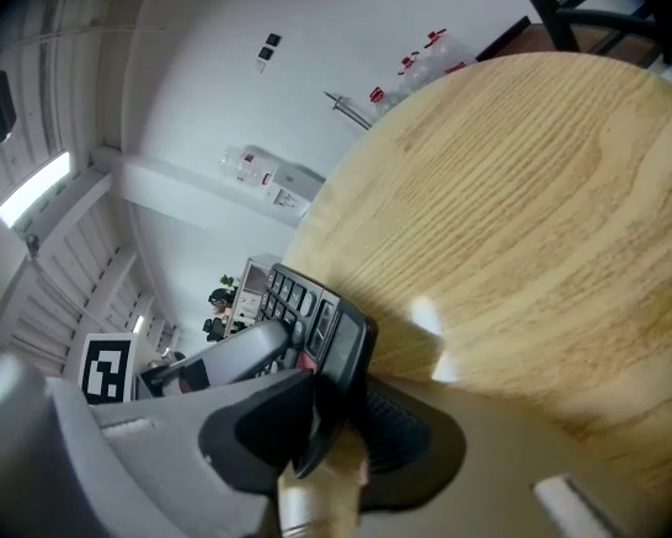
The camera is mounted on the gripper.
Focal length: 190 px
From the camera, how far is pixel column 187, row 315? About 3751 mm from the camera.
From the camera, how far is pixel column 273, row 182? About 1347 mm from the camera.
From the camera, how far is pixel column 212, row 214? About 1655 mm from the camera.
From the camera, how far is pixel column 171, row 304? About 3342 mm from the camera.
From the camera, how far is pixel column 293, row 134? About 1334 mm from the camera.
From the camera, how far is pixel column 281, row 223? About 1818 mm from the camera.
